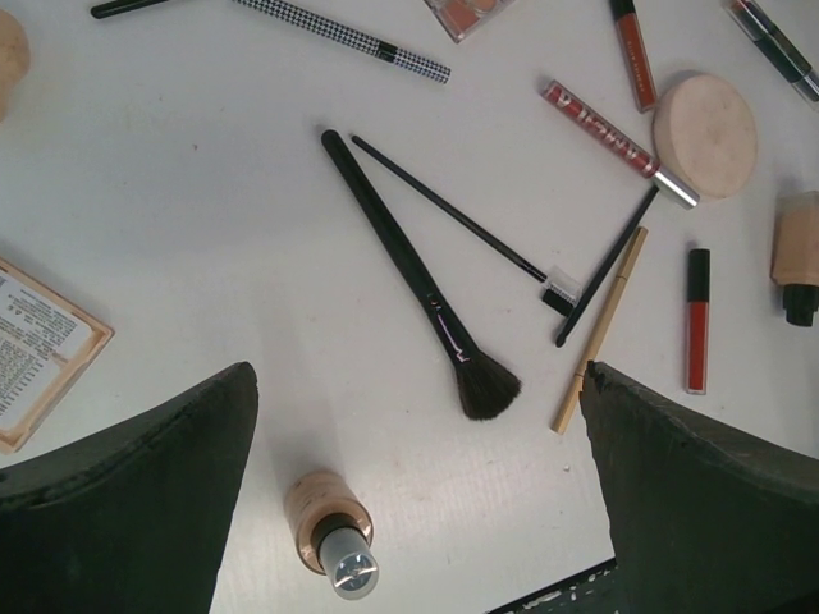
Operator: What distance is the pencil at (614, 294) from the robot's fingertips?
Robot: approx. 25.7 centimeters
Operator: Fingertips to the tan bottle at (810, 211), what's the distance?
Robot: approx. 39.3 centimeters
